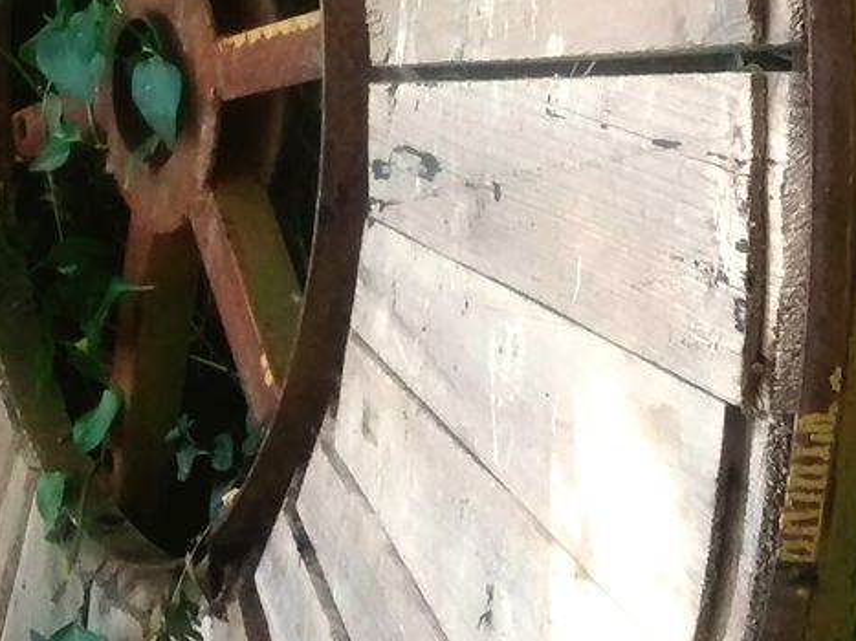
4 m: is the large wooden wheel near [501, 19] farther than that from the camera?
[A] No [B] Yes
[A]
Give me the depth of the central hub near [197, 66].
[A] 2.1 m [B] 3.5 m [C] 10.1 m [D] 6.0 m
[A]
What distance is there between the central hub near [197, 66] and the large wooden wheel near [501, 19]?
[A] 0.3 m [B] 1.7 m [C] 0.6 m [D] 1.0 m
[C]
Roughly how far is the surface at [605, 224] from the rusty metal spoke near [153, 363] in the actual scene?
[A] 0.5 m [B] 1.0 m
[B]
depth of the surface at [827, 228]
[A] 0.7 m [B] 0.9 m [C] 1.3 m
[C]
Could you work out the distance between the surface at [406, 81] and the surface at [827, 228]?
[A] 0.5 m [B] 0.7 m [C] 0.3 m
[A]
